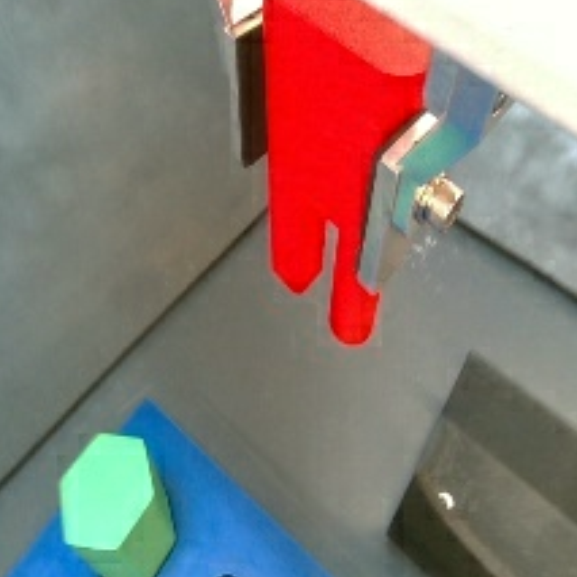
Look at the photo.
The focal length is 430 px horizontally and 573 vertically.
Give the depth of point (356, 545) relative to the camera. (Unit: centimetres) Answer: roughly 26.8 centimetres
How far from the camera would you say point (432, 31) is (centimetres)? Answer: roughly 7.1 centimetres
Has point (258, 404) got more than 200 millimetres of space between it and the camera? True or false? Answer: true
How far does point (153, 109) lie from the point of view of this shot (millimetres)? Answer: roughly 342 millimetres
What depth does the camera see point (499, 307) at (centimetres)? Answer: roughly 36.0 centimetres
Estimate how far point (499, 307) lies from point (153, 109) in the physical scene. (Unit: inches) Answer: roughly 12.4 inches
